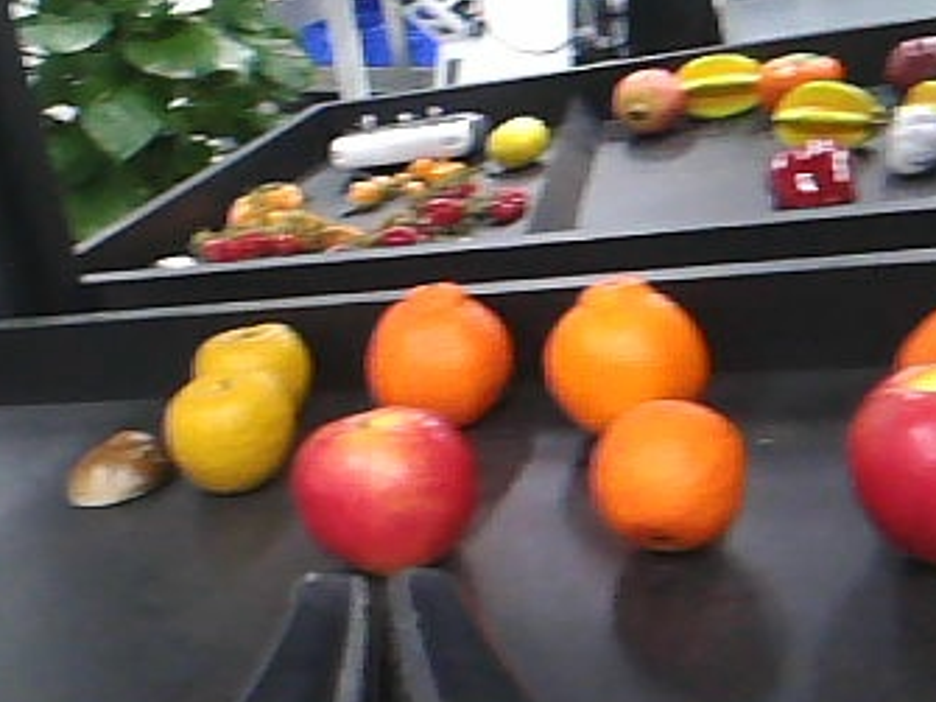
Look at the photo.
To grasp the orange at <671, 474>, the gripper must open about 8 centimetres.
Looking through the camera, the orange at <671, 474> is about 68 centimetres away.
